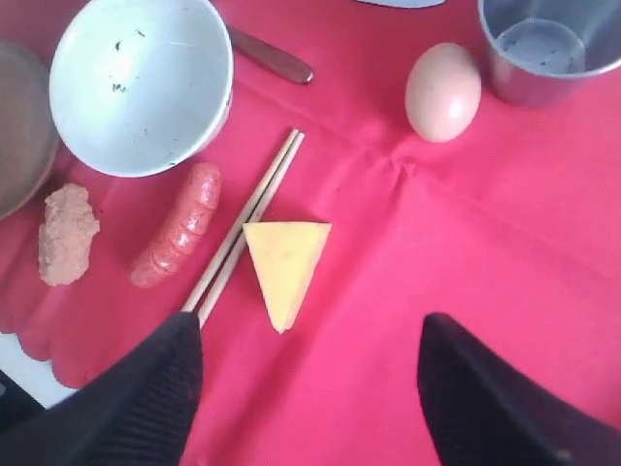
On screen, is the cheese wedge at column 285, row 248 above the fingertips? Yes.
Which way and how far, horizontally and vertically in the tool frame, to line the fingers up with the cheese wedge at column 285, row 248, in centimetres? Left by 1.1 centimetres, down by 4.7 centimetres.
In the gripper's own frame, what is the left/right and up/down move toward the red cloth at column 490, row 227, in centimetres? Right by 11.2 centimetres, down by 3.7 centimetres.
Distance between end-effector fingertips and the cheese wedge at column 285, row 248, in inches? Around 6.6 inches.
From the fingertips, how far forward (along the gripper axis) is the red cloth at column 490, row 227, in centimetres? Around 16.6 centimetres.
